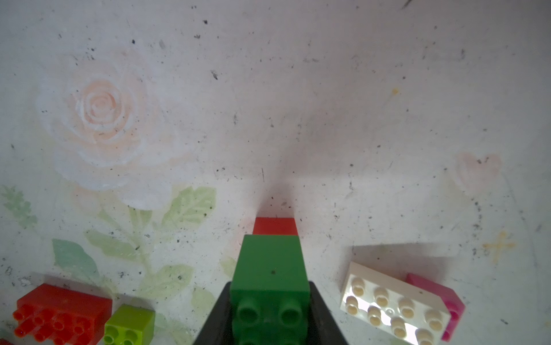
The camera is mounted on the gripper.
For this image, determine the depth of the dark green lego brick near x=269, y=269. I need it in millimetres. 86 millimetres
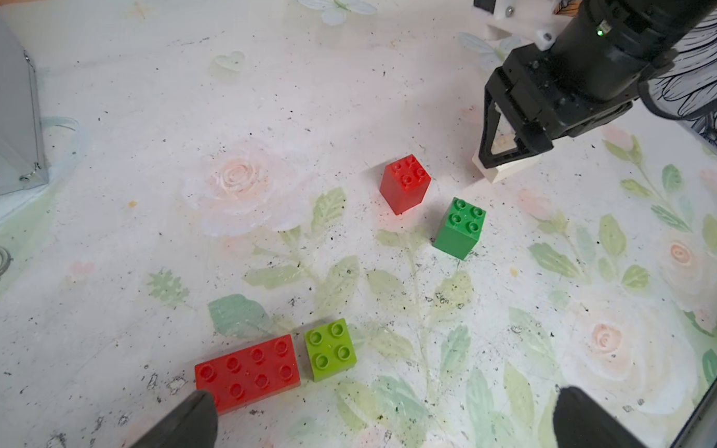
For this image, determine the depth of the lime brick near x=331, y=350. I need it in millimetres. 253 millimetres
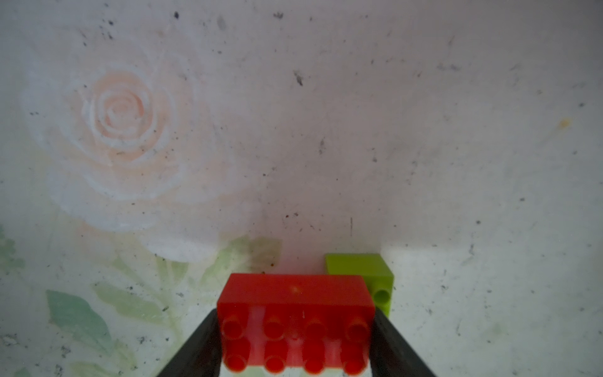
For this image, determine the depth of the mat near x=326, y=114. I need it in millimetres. 101 millimetres
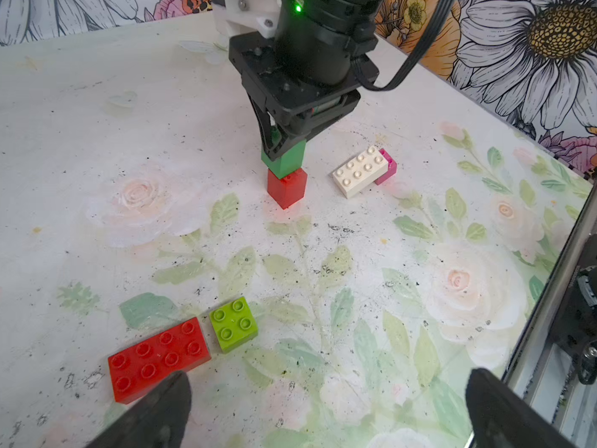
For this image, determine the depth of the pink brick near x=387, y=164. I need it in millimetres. 343 millimetres
